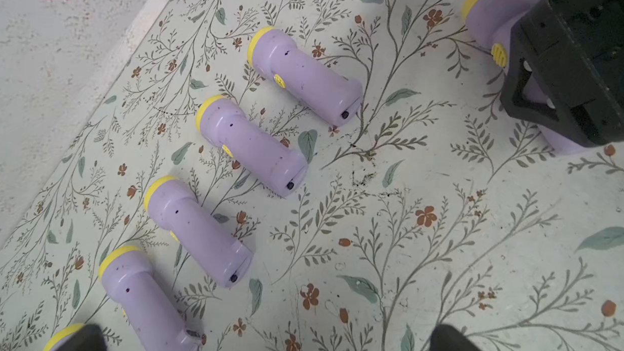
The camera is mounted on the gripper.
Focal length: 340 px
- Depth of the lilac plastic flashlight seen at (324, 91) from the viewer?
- I'd say 0.287 m.
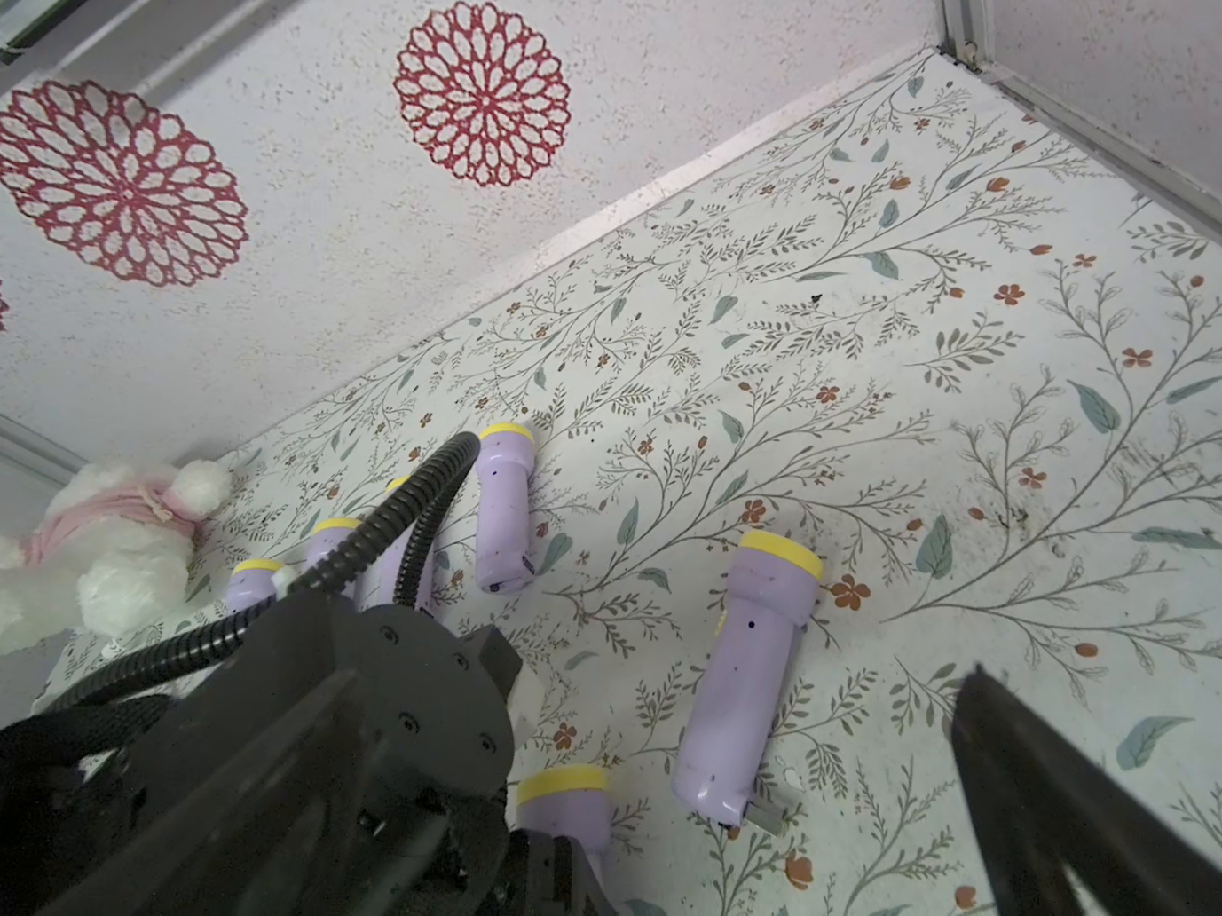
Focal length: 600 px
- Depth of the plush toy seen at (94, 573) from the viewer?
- I'd say 0.508 m.
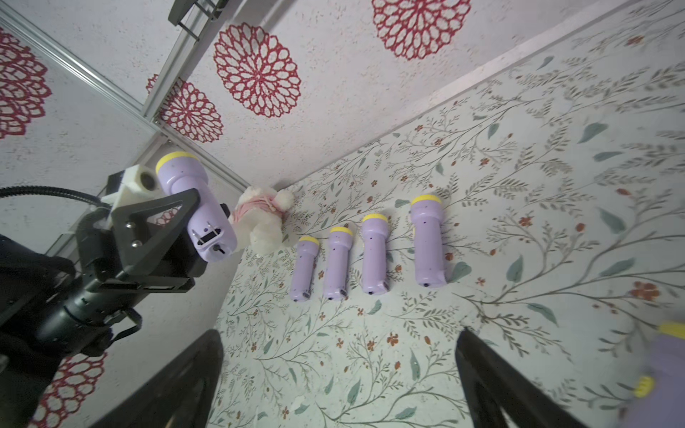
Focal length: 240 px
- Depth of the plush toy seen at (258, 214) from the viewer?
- I'd say 0.639 m.
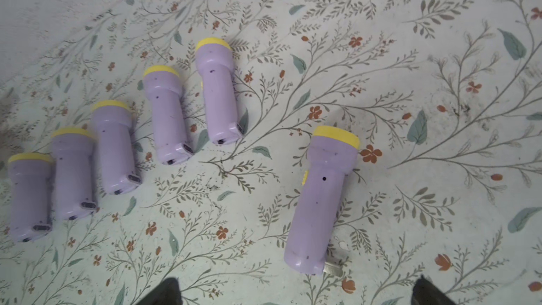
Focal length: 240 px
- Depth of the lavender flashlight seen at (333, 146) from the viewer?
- I'd say 0.204 m.
